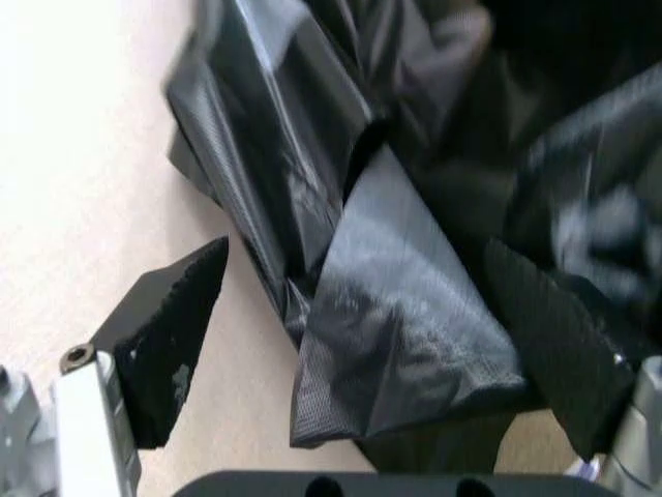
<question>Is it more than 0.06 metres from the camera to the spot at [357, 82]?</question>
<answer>Yes.</answer>
